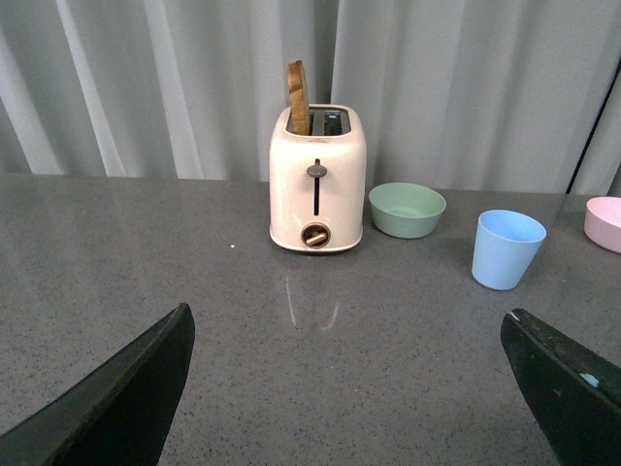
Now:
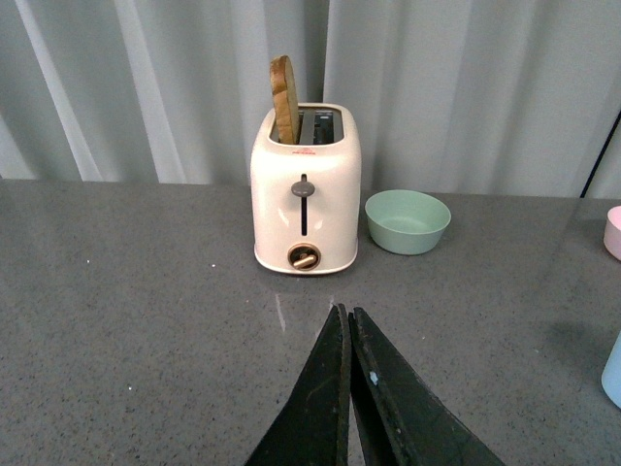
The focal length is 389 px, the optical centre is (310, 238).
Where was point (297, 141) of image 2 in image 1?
[310, 134]
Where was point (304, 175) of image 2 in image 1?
[317, 159]
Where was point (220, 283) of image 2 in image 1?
[240, 260]
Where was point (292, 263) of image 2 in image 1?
[305, 241]
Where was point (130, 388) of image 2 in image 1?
hidden
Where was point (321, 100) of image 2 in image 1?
[329, 101]
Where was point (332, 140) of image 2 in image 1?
[340, 133]
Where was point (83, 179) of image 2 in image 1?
[108, 174]
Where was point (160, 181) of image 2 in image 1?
[179, 176]
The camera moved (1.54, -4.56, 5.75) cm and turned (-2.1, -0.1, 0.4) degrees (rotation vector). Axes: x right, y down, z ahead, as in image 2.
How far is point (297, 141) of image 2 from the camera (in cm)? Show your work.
Match in image 1: (310, 134)
Lens distortion: small
Corrected for the turn = (310, 134) rotated by (2.1, 0.1, -0.4) degrees = (310, 119)
Disparity in y = 119 - 141 = -22 px
Pixels from centre = 119 - 238 = -119 px
Depth = (focal length * move down - pixels from centre * move ahead) / disparity = (389 * (-4.56) - (-119) * 5.75) / (-22) = (-1773.84 - (-684.25)) / (-22) = -1089.59 / (-22) = 49.5 cm
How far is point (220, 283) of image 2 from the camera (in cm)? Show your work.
Match in image 1: (240, 260)
Lens distortion: small
Corrected for the turn = (240, 260) rotated by (2.1, 0.1, -0.4) degrees = (241, 246)
Disparity in y = 246 - 283 = -37 px
Pixels from centre = 246 - 238 = 8 px
Depth = (focal length * move down - pixels from centre * move ahead) / disparity = (389 * (-4.56) - 8 * 5.75) / (-37) = (-1773.84 - 46) / (-37) = -1819.84 / (-37) = 49.2 cm
